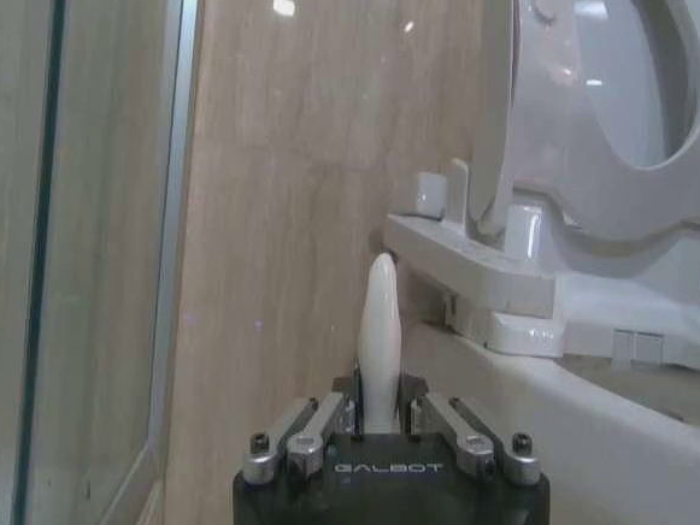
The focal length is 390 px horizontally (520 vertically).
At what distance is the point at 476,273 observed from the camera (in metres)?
0.297

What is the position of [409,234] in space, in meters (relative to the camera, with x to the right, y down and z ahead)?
(0.070, -0.024, 0.458)

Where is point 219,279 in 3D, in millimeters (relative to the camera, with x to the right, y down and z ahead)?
(-234, 25, 715)

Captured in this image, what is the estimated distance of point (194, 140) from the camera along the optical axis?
0.710 meters

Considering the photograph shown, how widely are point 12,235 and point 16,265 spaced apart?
0.018m

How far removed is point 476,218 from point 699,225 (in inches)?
12.77

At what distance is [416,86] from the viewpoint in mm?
791

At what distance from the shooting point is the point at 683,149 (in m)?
0.492

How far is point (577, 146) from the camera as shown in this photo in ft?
1.522

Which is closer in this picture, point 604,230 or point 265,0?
point 604,230

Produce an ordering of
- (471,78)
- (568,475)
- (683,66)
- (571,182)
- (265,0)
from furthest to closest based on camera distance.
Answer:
(471,78) → (265,0) → (683,66) → (571,182) → (568,475)

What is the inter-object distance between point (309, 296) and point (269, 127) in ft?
0.816

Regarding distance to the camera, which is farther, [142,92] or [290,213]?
[290,213]

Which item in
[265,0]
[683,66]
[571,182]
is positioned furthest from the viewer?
[265,0]

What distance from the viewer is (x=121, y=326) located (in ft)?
2.040

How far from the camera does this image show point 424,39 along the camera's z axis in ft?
2.597

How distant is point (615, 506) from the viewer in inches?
10.68

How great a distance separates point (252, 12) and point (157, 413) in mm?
565

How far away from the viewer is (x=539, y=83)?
445mm

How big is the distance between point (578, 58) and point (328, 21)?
46.2 centimetres

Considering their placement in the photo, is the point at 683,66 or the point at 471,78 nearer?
the point at 683,66

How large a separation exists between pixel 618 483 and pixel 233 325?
60.4 centimetres

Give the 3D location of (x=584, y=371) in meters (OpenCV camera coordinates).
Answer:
(0.284, 0.099, 0.458)
